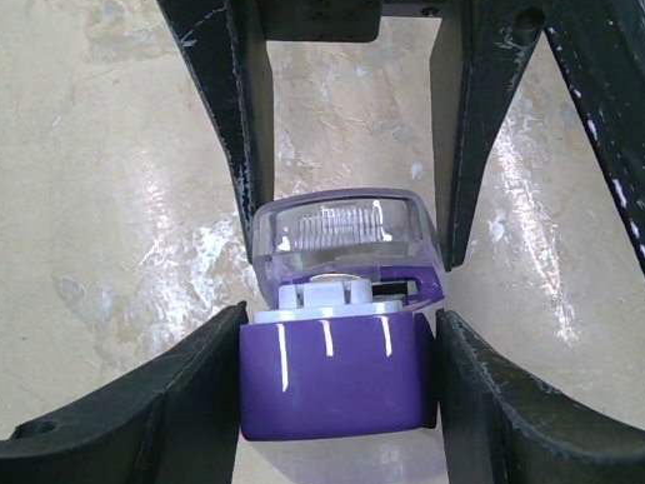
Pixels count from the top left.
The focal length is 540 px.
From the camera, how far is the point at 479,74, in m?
Roughly 0.134 m.
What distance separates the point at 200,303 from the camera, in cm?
It's roughly 32.4 cm from the lens.
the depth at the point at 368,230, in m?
The point at 368,230 sits about 0.116 m away.
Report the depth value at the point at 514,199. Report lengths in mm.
I'd say 314 mm.
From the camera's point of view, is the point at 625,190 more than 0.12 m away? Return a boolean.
True
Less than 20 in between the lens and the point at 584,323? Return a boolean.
True
